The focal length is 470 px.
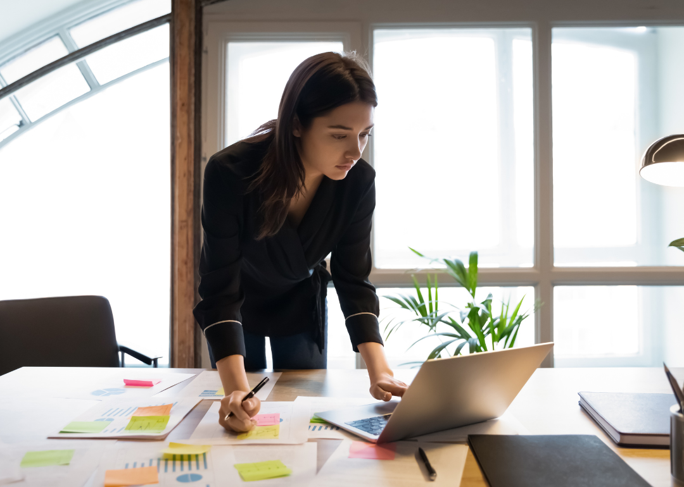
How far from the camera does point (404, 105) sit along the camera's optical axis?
282 cm

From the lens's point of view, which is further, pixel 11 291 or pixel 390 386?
pixel 11 291

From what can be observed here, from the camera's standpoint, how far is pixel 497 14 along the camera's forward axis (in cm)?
272

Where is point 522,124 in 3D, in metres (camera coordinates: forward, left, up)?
(2.81, -1.09, 0.71)

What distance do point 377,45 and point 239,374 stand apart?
2.35 meters

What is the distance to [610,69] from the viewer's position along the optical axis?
283 cm

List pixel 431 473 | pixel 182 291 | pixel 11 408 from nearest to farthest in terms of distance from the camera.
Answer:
pixel 431 473 < pixel 11 408 < pixel 182 291

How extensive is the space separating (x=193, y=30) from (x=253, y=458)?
8.66ft

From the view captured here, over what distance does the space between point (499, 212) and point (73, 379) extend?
2.38 meters

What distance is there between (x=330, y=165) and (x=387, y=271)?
5.52 feet

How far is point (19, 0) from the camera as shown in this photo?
278 centimetres

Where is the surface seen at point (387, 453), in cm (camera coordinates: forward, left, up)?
(79, -8, -35)

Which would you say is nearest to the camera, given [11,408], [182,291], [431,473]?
[431,473]

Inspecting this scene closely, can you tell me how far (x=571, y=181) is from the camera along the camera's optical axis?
111 inches

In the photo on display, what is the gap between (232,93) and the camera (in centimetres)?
279

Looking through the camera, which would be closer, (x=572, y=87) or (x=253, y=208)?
(x=253, y=208)

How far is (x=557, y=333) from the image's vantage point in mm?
2867

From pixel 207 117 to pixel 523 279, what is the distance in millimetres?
2094

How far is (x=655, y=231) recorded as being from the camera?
112 inches

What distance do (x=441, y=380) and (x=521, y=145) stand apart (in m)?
2.40

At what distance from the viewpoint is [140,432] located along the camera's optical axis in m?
0.85

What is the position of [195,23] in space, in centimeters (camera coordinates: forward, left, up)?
(274, 86, 129)
